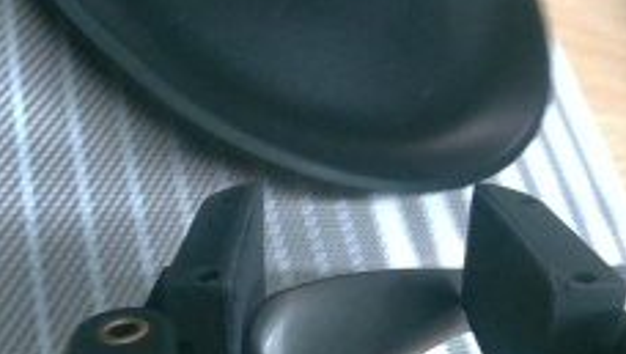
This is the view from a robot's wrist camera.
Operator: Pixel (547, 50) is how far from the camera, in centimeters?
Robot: 23.8
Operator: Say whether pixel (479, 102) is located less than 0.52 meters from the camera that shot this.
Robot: yep
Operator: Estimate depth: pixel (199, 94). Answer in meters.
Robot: 0.147
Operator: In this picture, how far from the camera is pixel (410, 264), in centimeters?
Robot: 19.1
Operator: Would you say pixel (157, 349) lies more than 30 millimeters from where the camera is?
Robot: yep
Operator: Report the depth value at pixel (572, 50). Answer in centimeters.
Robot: 31.5
